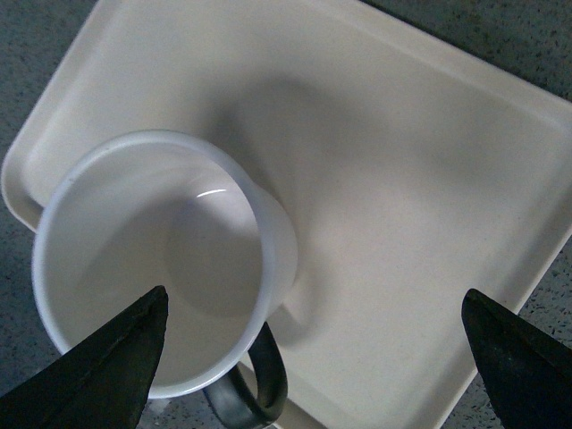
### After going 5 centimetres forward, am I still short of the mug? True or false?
true

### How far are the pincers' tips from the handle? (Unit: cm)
The handle lies roughly 5.2 centimetres from the fingertips.

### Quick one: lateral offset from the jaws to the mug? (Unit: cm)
Relative to the jaws, the side-to-side position of the mug is 7.8 centimetres left.

